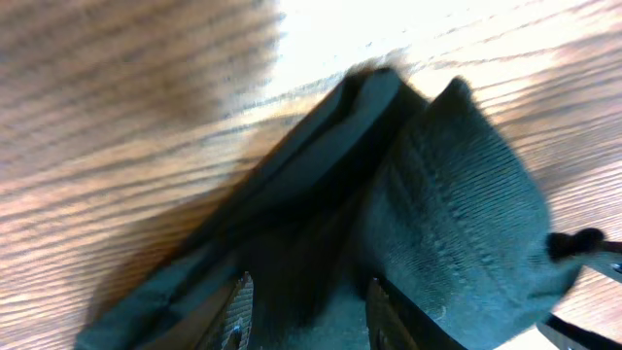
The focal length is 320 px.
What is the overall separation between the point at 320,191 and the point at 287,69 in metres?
0.052

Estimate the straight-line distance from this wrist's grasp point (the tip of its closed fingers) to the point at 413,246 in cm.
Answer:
3.5

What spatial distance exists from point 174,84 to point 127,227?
68 mm

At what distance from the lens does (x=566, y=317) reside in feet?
0.852

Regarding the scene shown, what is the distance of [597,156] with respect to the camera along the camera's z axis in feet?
0.556

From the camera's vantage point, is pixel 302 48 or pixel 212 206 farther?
pixel 212 206

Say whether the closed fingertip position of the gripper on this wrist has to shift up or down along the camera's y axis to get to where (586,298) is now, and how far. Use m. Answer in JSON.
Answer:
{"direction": "down", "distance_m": 0.065}

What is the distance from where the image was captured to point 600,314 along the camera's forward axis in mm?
270

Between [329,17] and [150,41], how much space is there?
0.060 m

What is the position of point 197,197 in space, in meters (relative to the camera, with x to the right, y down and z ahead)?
(-0.049, 0.009, 0.135)

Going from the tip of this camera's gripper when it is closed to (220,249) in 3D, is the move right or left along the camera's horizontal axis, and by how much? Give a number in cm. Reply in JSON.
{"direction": "left", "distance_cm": 4.0}

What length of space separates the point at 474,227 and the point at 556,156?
0.338ft

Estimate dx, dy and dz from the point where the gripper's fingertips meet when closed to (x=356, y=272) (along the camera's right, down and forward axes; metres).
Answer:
(0.015, -0.003, 0.005)

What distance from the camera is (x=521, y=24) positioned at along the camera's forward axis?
0.123 meters

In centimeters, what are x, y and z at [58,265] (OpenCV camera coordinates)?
(-11.3, 4.0, 13.9)

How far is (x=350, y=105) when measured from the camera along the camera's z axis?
0.126 metres

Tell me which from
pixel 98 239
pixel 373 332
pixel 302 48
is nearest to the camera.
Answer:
pixel 373 332

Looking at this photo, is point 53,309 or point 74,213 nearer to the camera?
point 74,213

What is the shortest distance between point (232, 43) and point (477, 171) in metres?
0.090

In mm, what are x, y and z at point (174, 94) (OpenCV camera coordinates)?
(-49, -29, 112)

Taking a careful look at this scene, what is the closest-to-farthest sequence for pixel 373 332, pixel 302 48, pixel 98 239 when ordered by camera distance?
pixel 373 332 → pixel 302 48 → pixel 98 239

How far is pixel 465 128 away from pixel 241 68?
0.077m

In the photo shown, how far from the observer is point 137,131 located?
0.381 feet

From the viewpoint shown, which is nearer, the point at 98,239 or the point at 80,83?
the point at 80,83

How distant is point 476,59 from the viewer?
12.7 cm

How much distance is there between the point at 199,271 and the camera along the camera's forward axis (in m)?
0.144

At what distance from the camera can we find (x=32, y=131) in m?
0.109
